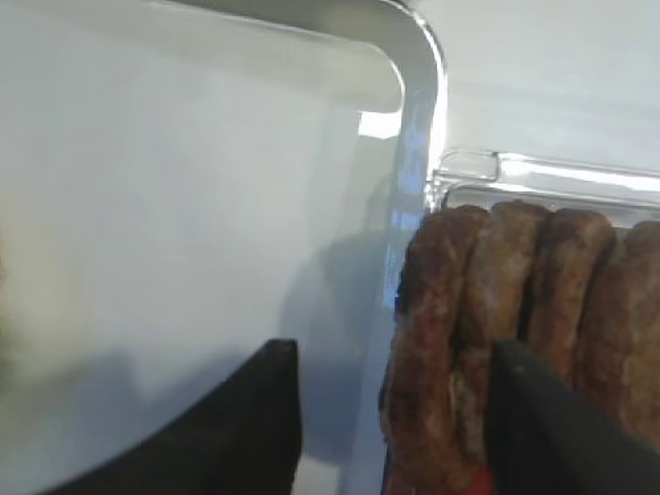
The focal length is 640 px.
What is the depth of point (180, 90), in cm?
23.6
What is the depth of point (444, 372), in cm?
17.5
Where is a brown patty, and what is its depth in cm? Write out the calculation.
Position in the image: (416, 411)
Endpoints: (426, 489), (437, 212)
Apparent size = √((437 - 426)² + (489 - 212)²) = 277 px
True size ≈ 7.9 cm
Depth = focal length × true size / apparent size = 640 × 7.9 / 277 = 18.3 cm
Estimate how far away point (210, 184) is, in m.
0.238
